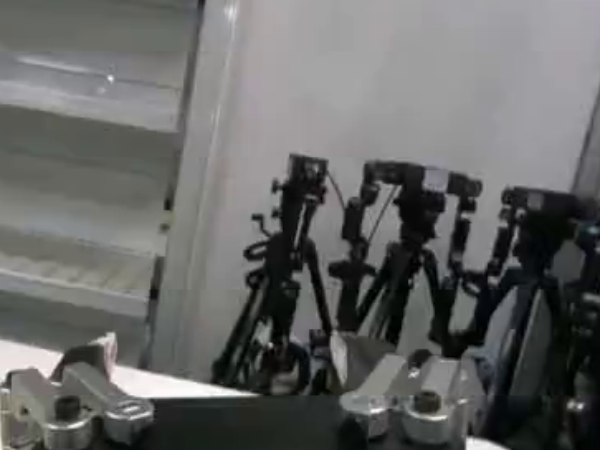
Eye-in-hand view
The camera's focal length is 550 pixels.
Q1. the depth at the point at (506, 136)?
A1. 163.7cm

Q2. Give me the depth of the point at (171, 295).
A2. 138.5cm

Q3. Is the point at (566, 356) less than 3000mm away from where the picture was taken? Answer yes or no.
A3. Yes

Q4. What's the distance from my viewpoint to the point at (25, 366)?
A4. 53.0cm

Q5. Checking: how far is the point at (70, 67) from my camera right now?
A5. 135.7cm

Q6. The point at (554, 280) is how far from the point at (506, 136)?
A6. 53.8cm

